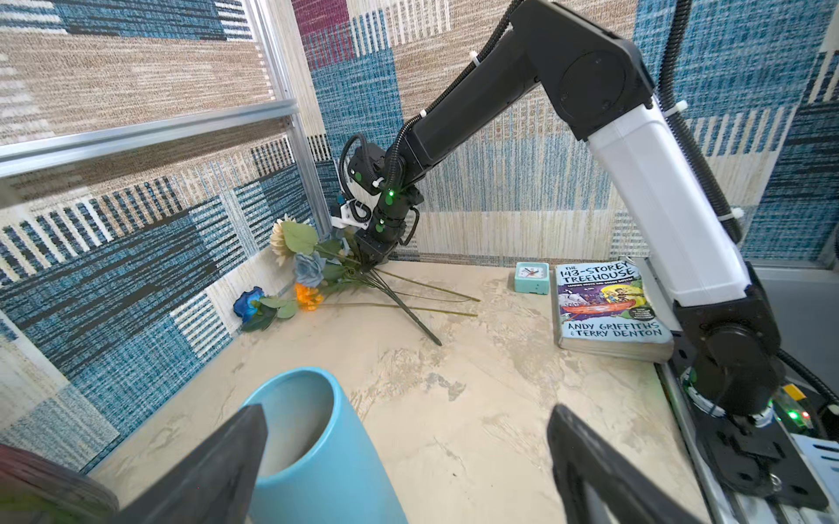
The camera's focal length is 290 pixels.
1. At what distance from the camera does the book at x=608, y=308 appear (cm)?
46.1 cm.
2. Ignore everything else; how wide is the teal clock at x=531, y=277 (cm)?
6.3 cm.
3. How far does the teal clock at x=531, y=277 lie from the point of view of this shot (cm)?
55.9 cm.
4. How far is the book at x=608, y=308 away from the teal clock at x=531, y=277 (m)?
0.132 m.
